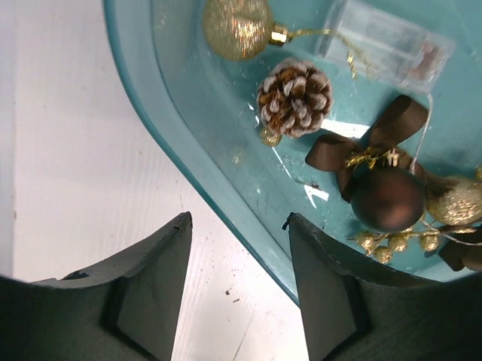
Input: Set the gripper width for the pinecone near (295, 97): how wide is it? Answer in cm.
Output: My estimate is 3.9 centimetres.
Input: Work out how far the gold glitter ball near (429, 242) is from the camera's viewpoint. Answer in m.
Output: Looks like 0.230 metres.
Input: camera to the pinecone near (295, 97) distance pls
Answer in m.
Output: That's 0.160 metres.
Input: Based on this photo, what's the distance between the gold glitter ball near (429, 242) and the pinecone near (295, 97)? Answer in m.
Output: Close to 0.166 metres.
